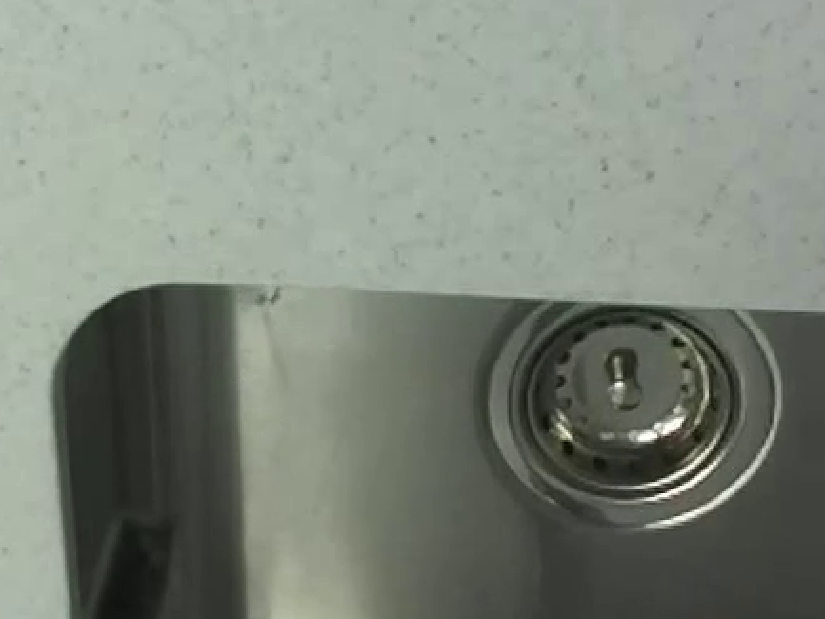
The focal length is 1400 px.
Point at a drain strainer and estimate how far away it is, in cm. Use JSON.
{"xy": [633, 387], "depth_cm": 58.4}
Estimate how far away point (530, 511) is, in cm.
60.9
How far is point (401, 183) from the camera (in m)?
0.382
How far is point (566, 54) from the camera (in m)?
0.359
